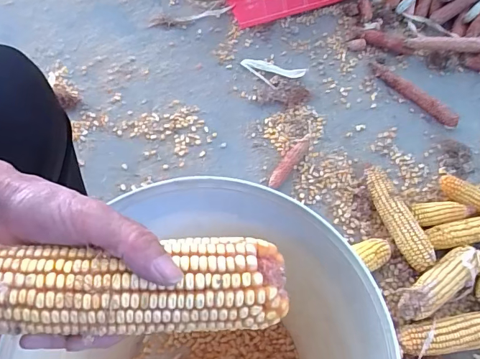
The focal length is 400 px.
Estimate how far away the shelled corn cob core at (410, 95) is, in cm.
85.2
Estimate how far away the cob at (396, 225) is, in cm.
70.7
